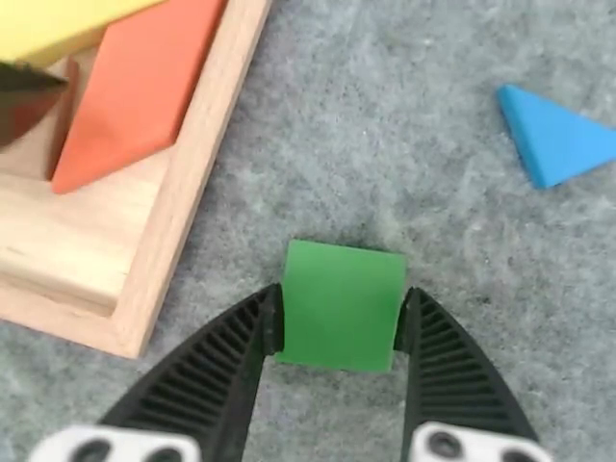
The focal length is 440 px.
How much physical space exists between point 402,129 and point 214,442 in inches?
4.17

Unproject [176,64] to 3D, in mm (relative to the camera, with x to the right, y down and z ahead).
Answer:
(-37, -47, 127)

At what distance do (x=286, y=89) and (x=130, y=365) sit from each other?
99 mm

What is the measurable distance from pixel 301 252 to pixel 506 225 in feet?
0.226

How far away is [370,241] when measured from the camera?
0.461 feet

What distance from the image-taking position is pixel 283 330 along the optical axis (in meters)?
0.126

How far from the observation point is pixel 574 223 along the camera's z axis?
0.145m

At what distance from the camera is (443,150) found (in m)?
0.142

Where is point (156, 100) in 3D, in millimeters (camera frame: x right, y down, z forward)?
(-42, -36, 127)

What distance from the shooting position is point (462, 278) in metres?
0.142

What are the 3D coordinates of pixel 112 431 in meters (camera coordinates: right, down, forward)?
(-0.031, 0.034, 0.072)

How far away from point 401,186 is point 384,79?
0.035 metres

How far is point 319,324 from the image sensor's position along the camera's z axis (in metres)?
0.129

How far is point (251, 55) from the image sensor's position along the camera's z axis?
0.436ft

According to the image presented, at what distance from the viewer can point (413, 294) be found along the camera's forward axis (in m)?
0.125

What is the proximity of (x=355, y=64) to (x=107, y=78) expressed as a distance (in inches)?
2.95

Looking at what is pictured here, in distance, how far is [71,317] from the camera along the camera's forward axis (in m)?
0.128

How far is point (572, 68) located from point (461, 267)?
2.97 inches
